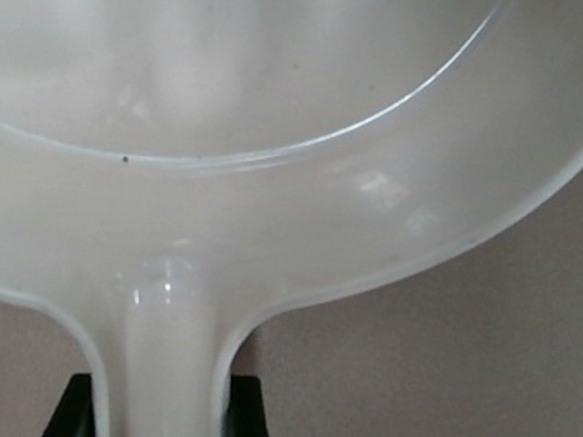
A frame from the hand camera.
From the viewpoint of this shot, is the surface at (68, 394) under 7.1 centimeters away? (yes/no)

no

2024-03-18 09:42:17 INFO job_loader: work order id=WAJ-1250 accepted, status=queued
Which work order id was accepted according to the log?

The accepted work order id is WAJ-1250.

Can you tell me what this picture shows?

It shows a close-up of a pale, shiny, rounded object with a handle-like stem, in front of a plain brownish-grey surface.

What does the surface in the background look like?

A plain, brownish-grey surface

How far is the surface at (391, 7) to the point at (167, 23), in centimeters?

It's about 5.8 centimeters.

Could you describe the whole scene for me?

A pale, glossy object with a wide curved rim fills most of the view, and a stem like a handle runs down to the bottom edge. Two black gripper fingertips sit on either side of the stem. Behind it is a plain brownish-grey surface.

